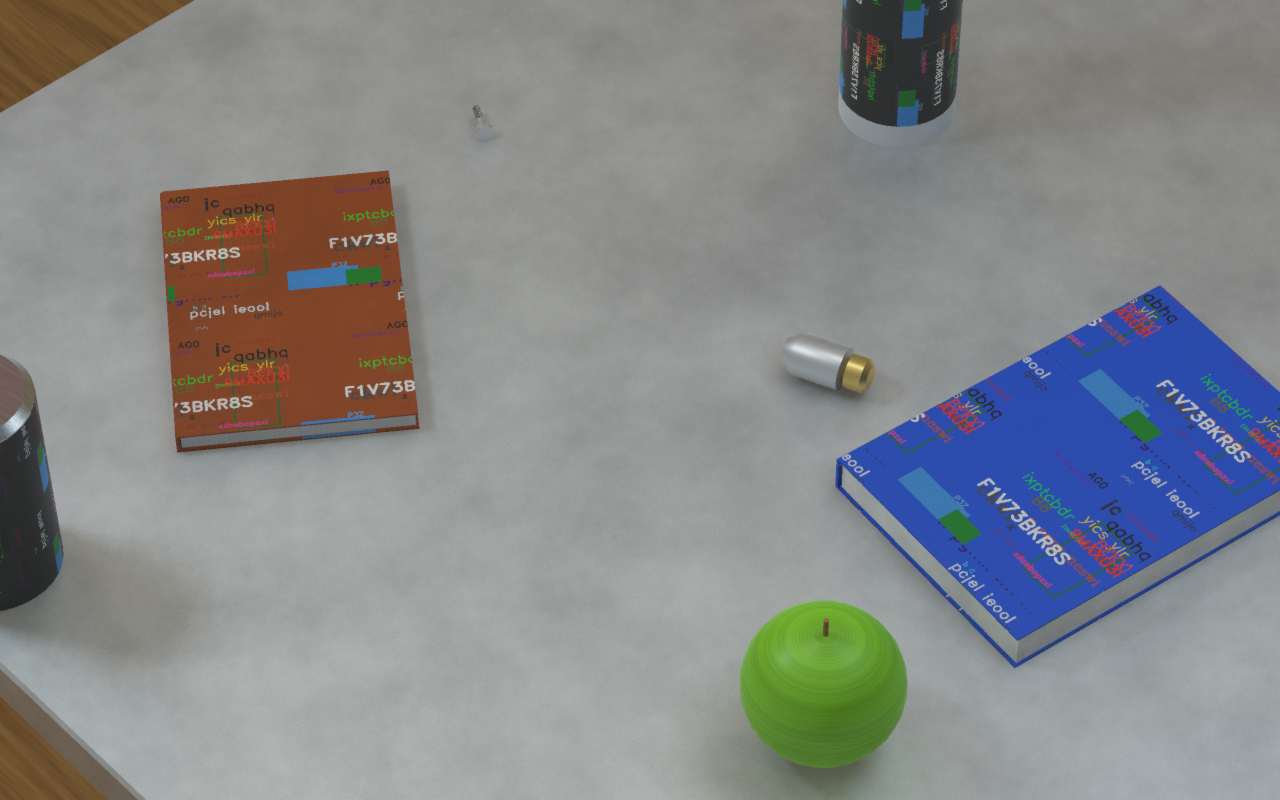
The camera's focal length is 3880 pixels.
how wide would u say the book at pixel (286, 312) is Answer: approx. 0.12 meters
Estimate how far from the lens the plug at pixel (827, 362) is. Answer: approx. 1.93 meters
